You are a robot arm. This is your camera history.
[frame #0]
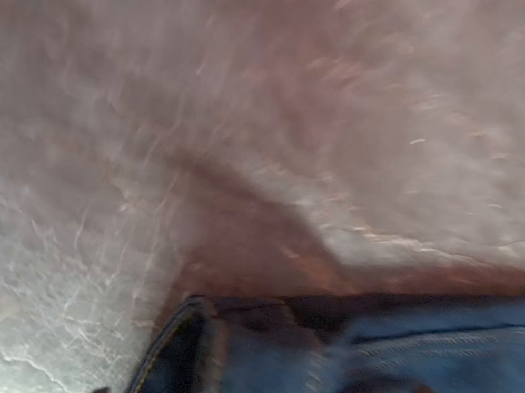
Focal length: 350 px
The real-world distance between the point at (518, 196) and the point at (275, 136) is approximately 16.4 centimeters.
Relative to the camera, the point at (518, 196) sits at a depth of 22.0 centimeters.
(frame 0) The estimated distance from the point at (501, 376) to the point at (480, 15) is 19.0 centimeters.
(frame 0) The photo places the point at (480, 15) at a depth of 20.2 centimeters.
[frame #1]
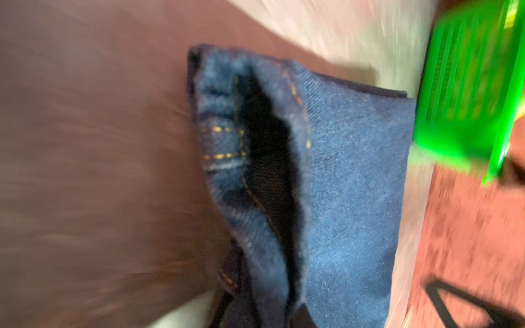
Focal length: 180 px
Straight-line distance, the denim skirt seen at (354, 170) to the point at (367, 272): 9.5 centimeters.
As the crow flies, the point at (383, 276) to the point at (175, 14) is 23.0 centimeters.
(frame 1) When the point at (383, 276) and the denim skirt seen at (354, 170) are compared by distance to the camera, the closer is the denim skirt seen at (354, 170).
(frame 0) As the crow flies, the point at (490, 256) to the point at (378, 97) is 11.8 centimeters.
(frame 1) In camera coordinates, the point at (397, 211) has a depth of 16.5 centimeters.
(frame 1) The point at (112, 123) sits 6.1 centimeters from the camera.
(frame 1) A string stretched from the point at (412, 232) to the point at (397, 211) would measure 38.3 centimeters.
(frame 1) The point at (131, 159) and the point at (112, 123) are 1.2 centimeters apart.
